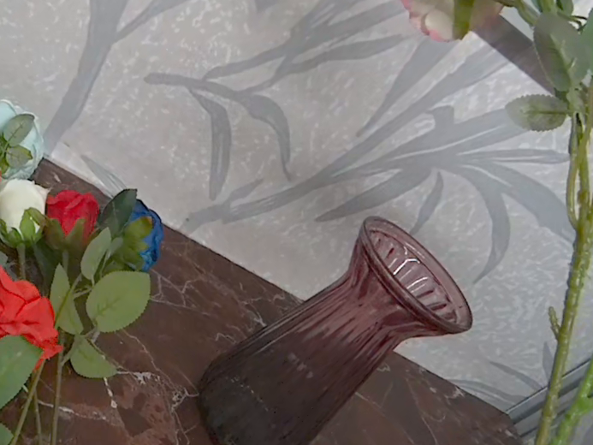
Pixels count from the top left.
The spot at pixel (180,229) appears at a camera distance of 73.5cm.
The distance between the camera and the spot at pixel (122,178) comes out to 67.6cm.
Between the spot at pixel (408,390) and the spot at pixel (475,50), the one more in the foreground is the spot at pixel (475,50).
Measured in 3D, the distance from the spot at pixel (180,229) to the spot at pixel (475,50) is 37.3cm.
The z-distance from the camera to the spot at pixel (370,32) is 64.5cm.
